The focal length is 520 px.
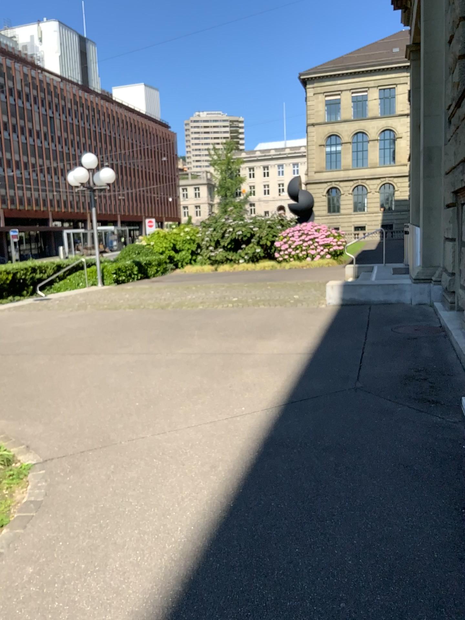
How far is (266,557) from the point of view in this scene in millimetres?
2408

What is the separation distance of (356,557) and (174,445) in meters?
1.65

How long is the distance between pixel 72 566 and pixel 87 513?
44cm

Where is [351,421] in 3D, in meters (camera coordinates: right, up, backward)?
(0.90, -0.89, -3.92)

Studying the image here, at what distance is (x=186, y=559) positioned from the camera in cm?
243

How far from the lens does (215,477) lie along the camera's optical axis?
320 cm

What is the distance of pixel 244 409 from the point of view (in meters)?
4.33

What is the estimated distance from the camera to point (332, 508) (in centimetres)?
278

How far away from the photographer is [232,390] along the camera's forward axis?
483 cm

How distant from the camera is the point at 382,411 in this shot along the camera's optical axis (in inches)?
160

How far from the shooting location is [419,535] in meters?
2.51

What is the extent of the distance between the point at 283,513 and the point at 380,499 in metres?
0.55

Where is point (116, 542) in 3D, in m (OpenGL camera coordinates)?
(-0.57, -1.19, -2.58)

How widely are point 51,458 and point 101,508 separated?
815 millimetres

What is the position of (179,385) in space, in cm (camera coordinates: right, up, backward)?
(-50, -79, -499)

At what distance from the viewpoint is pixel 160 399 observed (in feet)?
15.1
